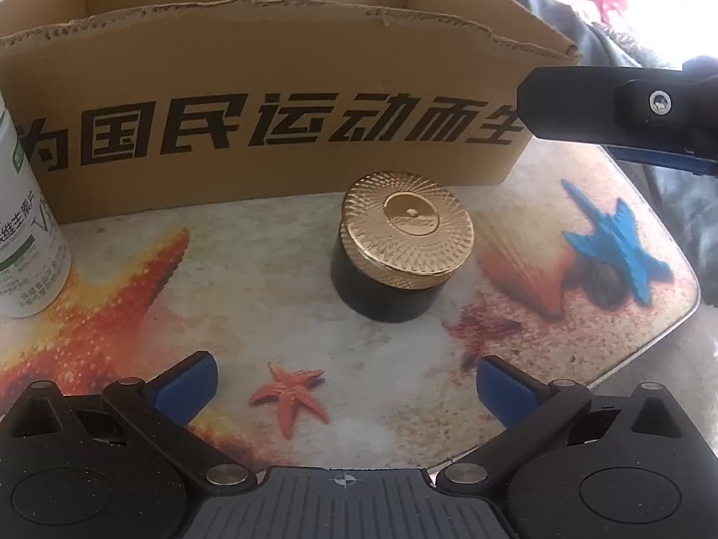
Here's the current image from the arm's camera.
For this image, determine the depth of the cardboard box near <149, 90>. -> 0.131 m.
How wide is the gold-lidded jar where the fingers would close on it? -> 0.050 m.
Tell me how far into the scene the gold-lidded jar sits, measured from the camera. -> 0.152 m.
